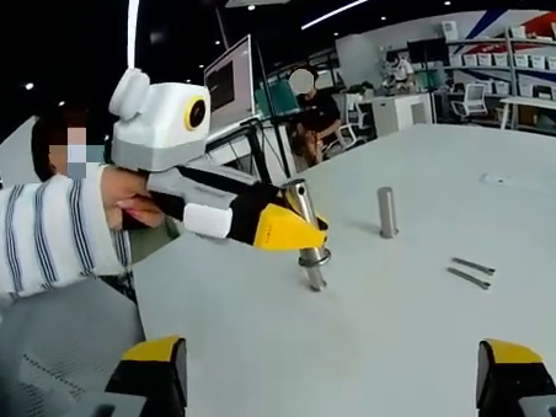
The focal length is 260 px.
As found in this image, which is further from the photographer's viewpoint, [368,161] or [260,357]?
[368,161]

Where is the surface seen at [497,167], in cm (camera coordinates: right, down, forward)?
(45.9, -10.0, 40.6)

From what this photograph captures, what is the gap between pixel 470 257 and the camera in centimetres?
22.7

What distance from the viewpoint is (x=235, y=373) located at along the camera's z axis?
198 mm

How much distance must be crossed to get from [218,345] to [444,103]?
5.093 meters

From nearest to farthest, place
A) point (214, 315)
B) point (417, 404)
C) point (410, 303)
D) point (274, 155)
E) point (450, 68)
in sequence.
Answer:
point (417, 404) < point (410, 303) < point (214, 315) < point (274, 155) < point (450, 68)

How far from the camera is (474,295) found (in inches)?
7.17

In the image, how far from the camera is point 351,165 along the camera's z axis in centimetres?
64.1

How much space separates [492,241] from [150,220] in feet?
1.208

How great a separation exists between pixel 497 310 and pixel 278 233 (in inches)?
8.00

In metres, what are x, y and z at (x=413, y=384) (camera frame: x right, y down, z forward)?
(0.093, 0.127, 0.137)

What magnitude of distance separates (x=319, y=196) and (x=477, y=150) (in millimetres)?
454

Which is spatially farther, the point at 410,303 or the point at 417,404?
the point at 410,303

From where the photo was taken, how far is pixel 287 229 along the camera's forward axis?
0.556 ft

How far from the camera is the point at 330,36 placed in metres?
5.134

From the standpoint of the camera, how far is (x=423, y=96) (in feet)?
10.394

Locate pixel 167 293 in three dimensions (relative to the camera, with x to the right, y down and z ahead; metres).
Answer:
(-0.169, 0.122, 0.352)

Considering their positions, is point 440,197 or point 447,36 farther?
point 447,36

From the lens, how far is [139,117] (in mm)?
161

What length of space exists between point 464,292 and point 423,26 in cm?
592.8

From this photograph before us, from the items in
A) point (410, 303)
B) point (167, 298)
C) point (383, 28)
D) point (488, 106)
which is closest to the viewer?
point (410, 303)

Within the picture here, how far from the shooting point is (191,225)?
0.543 ft

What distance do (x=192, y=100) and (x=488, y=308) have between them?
30.0cm
